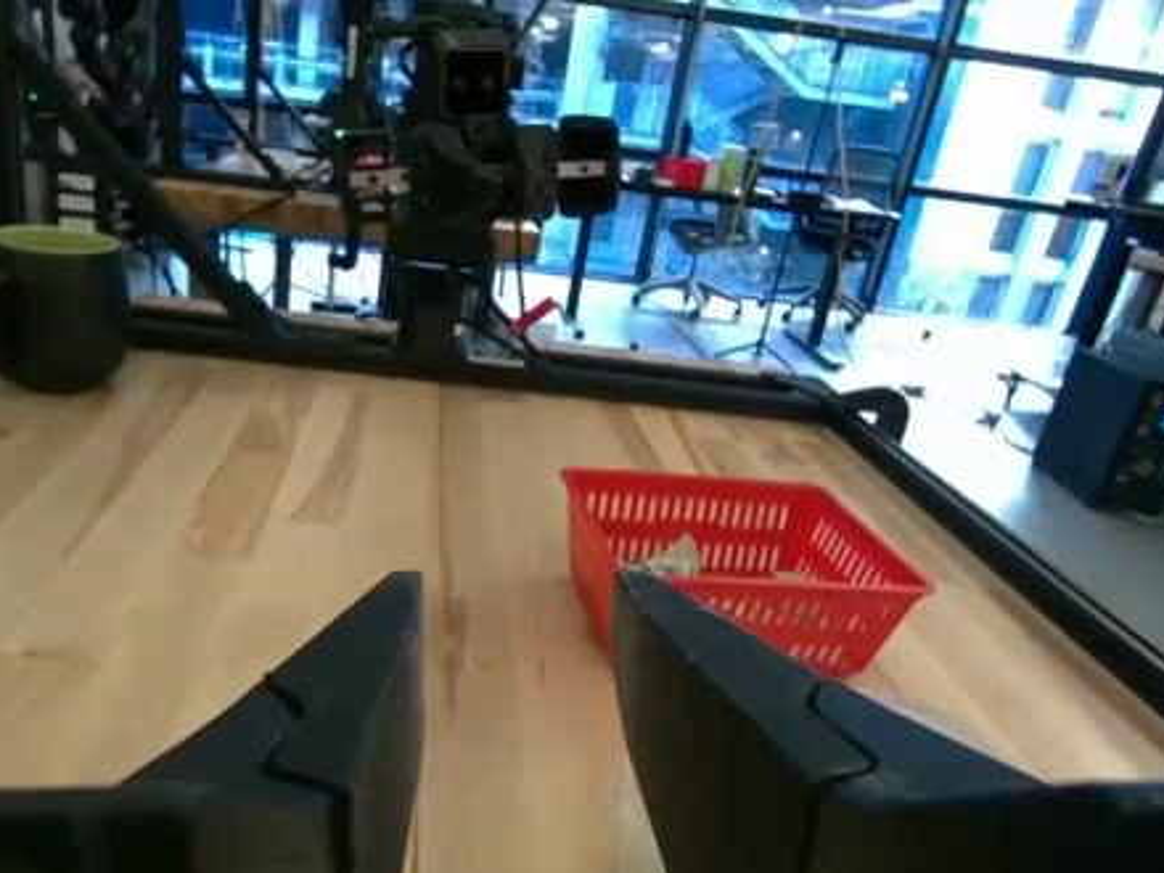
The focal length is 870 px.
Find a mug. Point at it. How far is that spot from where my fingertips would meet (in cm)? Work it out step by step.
Where the fingertips would meet: pixel (538, 619), depth ~ 10.9 cm
Mug: pixel (46, 302), depth ~ 57.1 cm
Ahead = object depth - fingertip depth = 57.1 - 10.9 = 46.2 cm
Right of the fingertips ~ -28.0 cm
Down from the fingertips ~ -13.0 cm
Total distance = sqrt(ahead**2 + right**2 + down**2) = sqrt(46.2**2 + (-28.0)**2 + (-13.0)**2) = 55.6 cm
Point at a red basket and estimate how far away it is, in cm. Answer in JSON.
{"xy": [816, 617], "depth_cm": 38.2}
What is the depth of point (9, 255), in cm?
56.0
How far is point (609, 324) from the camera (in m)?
3.632
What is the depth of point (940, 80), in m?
3.697
